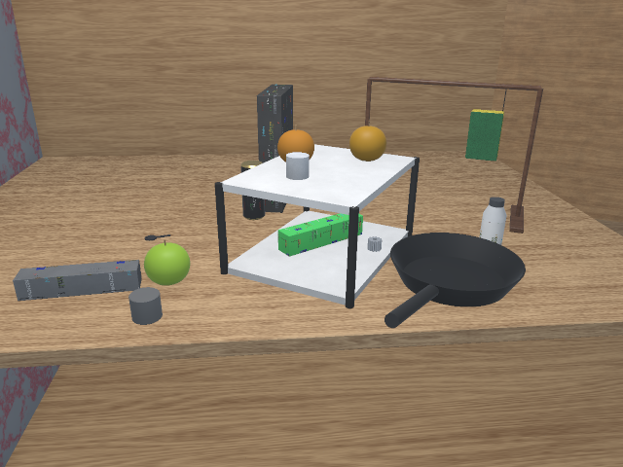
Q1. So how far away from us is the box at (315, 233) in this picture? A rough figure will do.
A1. 1033 millimeters.

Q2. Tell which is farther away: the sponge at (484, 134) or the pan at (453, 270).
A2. The sponge.

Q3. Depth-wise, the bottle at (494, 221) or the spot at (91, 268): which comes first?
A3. The spot at (91, 268).

